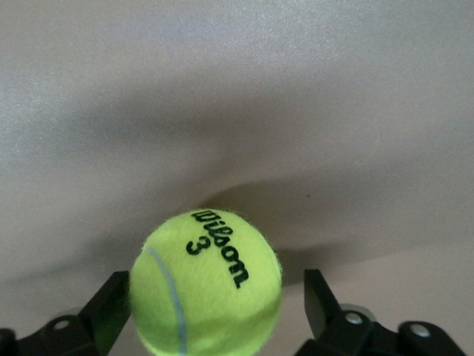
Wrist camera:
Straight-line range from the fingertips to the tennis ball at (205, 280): 6 centimetres.
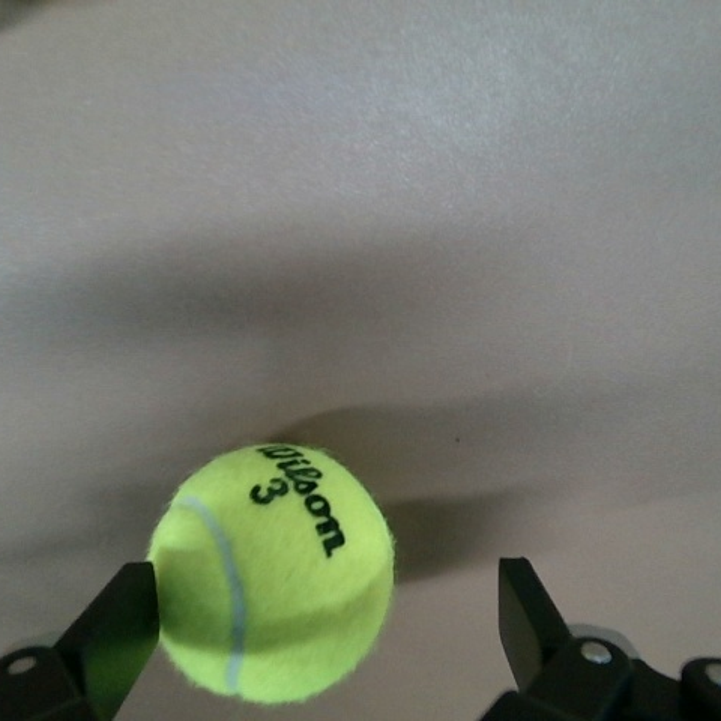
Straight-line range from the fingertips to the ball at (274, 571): 3 centimetres.
